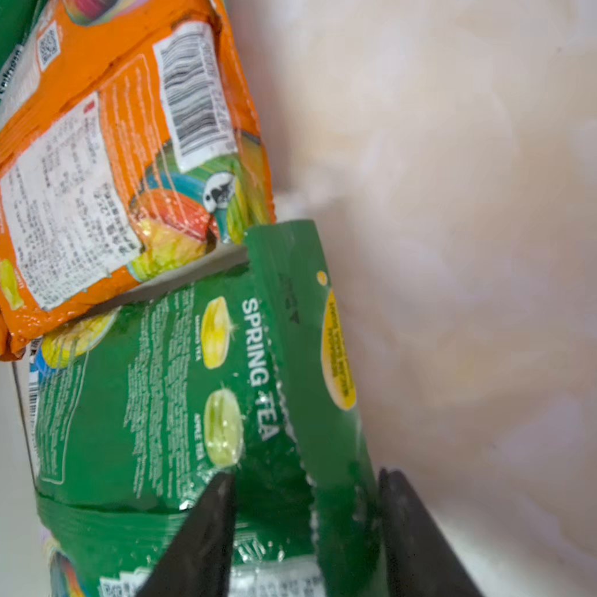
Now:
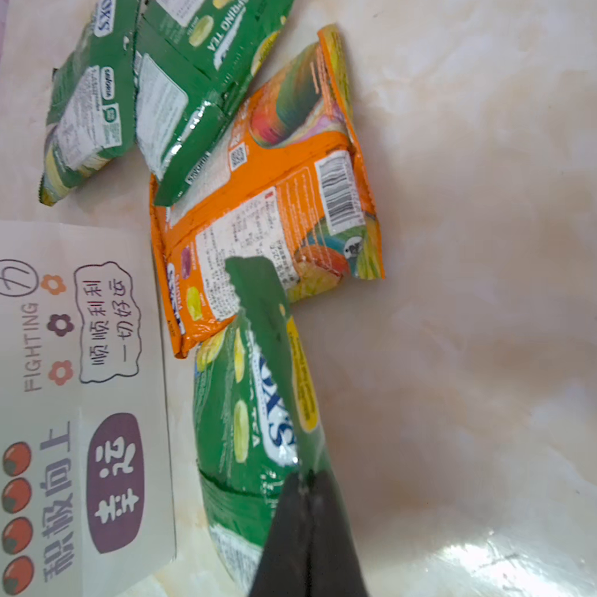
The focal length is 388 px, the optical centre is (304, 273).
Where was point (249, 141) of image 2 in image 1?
[62, 18]
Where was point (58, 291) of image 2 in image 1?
out of view
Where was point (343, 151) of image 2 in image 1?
[199, 24]
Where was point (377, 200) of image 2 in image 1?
[263, 111]
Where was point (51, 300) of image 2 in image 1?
out of view
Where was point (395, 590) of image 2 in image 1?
out of view
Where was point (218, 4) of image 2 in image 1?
out of view
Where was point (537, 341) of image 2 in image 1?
[508, 336]
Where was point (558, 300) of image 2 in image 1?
[543, 271]
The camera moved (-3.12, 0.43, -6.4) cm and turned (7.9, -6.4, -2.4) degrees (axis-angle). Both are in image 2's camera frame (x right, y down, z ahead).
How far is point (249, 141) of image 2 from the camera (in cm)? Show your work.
Match in image 1: (62, 18)
Lens distortion: small, but non-square pixels can throw off triangulation
Depth by eye: about 20.9 cm
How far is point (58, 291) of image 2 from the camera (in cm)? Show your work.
Match in image 1: out of view, so can't triangulate
Depth by eye: about 22.5 cm
